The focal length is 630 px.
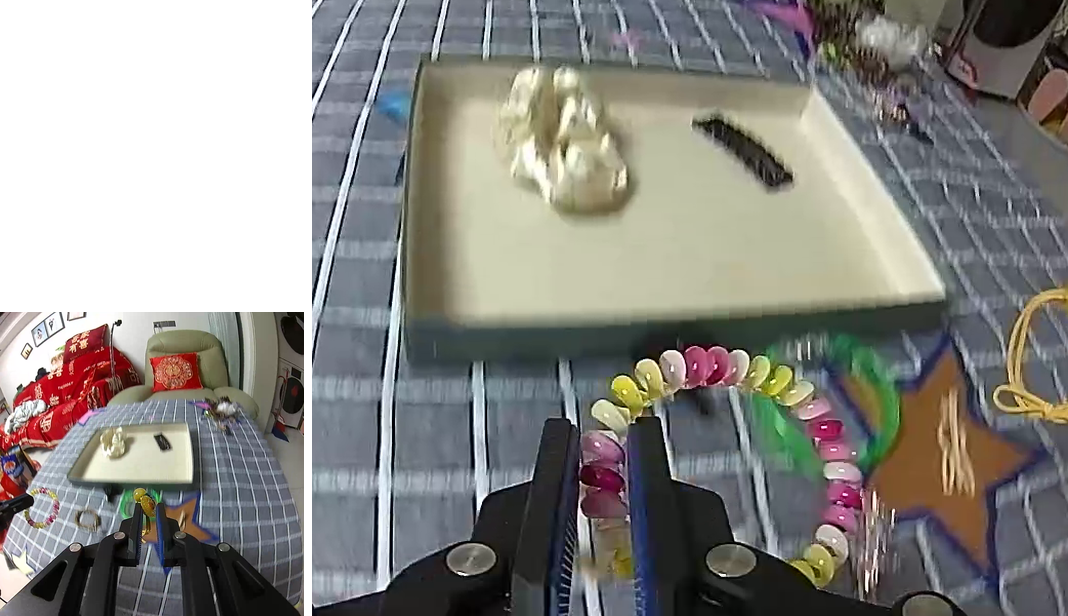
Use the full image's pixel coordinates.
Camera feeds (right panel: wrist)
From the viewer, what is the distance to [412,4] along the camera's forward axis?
1.516 ft

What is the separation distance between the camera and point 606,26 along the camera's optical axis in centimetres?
50.7

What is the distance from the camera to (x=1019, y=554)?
0.926ft

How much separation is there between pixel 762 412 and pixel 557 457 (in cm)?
20.4

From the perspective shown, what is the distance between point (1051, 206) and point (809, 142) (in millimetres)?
264

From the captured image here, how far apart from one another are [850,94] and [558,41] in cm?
26.2

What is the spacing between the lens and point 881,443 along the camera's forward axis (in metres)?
0.300

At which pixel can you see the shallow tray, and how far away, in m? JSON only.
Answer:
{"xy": [670, 322], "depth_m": 0.277}

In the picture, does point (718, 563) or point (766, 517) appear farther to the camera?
point (766, 517)

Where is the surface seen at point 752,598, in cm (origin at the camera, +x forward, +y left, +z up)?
(7.3, -0.9, -3.6)

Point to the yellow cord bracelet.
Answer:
(1024,353)

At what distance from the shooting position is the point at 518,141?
0.327m

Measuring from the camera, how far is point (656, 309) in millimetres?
318

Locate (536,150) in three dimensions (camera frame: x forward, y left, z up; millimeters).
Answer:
(325, 81, 84)

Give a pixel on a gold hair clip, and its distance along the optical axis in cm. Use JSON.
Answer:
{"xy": [952, 446], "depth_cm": 31.5}

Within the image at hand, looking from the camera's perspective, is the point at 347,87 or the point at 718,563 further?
the point at 347,87

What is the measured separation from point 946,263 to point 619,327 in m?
0.257

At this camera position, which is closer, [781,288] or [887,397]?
[887,397]

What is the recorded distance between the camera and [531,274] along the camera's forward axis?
30.9 cm

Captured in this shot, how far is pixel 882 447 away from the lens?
29.9cm
